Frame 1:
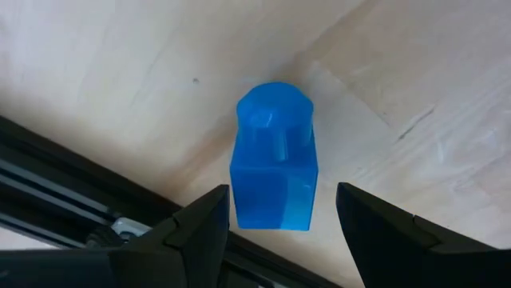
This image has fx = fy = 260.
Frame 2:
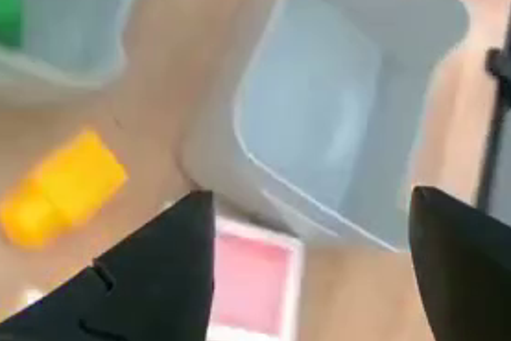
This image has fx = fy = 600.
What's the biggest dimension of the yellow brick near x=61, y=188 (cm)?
about 6.2 centimeters

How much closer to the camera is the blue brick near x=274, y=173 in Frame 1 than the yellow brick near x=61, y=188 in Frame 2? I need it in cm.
18.6 centimeters

